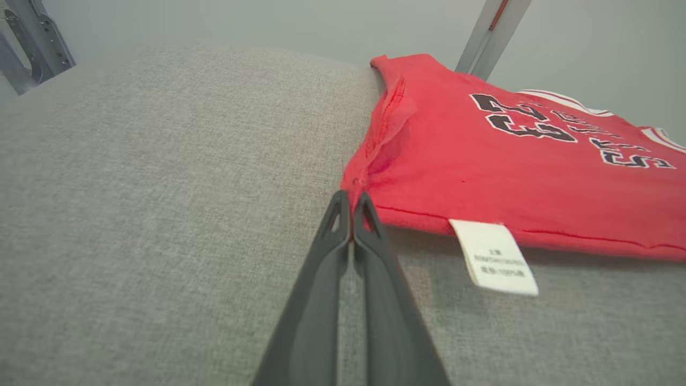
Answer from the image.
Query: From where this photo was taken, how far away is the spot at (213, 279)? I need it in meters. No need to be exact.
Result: Roughly 0.12 m.
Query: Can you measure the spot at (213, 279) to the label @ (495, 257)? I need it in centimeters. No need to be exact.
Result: Close to 12 cm.
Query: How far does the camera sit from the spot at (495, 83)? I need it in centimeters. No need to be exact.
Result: Somewhere near 59 cm.
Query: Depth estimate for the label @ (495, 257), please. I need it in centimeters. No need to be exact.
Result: About 10 cm from the camera.
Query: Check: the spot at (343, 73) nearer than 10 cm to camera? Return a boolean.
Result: False
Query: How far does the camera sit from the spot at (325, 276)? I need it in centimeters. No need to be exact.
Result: The spot at (325, 276) sits about 7 cm away.
